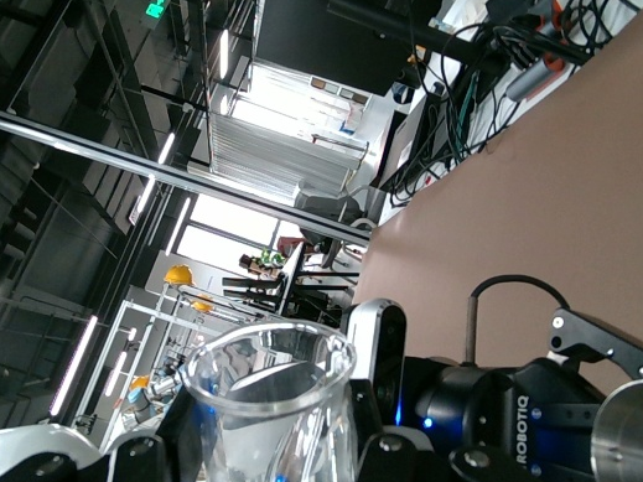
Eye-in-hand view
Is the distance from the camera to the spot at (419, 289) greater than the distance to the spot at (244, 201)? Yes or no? no
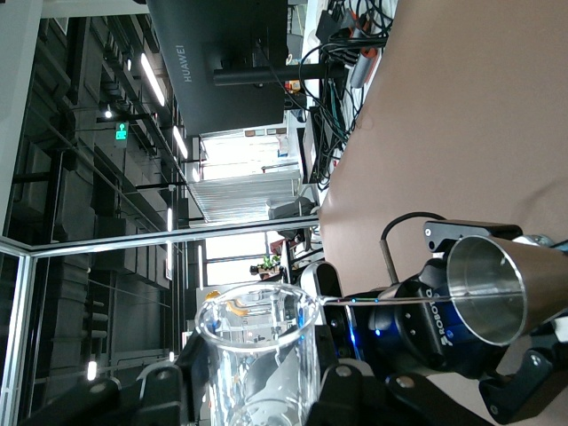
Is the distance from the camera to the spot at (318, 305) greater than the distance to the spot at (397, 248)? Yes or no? no
